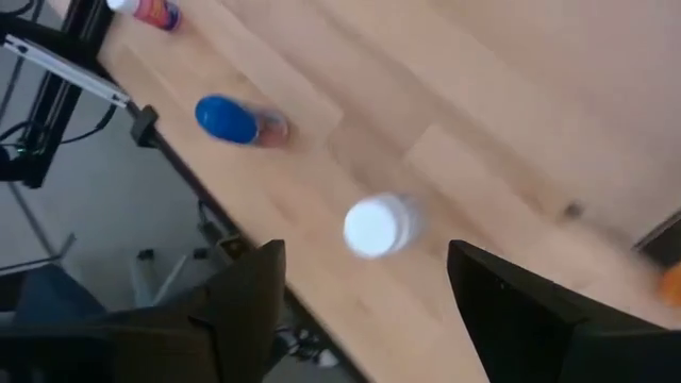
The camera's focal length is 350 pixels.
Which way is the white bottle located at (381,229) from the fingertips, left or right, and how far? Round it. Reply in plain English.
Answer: Roughly 2 cm right.
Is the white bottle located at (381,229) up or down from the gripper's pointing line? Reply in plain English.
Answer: It's down in the gripper's frame.
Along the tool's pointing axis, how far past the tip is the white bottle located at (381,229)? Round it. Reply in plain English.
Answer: 14 cm more.
